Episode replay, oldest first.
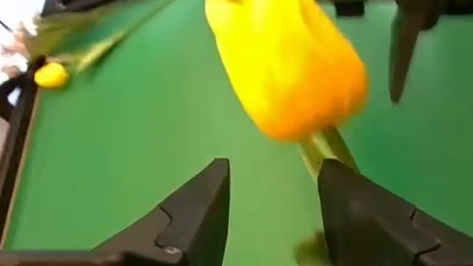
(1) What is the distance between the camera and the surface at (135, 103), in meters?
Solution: Approx. 0.531 m
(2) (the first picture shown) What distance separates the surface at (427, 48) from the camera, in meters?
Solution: Approx. 0.430 m
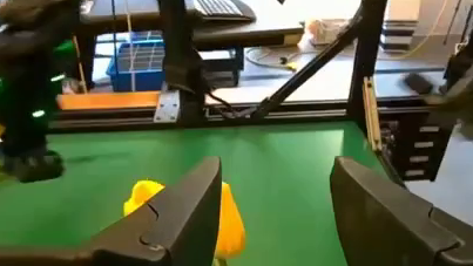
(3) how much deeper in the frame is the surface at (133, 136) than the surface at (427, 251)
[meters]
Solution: Approx. 0.743 m
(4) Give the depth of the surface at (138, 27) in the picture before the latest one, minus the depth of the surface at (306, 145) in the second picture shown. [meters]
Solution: -0.155 m
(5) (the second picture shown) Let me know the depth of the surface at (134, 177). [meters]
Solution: Approx. 0.699 m
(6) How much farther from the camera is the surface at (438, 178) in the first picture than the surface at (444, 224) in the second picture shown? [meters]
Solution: 0.287 m
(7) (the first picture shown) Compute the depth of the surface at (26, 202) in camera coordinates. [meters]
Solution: Approx. 0.497 m
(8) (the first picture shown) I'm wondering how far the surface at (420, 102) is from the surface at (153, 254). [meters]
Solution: Approx. 0.405 m
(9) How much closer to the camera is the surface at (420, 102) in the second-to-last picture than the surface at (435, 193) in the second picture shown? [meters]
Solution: 1.544 m
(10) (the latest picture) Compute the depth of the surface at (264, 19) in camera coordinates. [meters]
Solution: Approx. 1.253 m
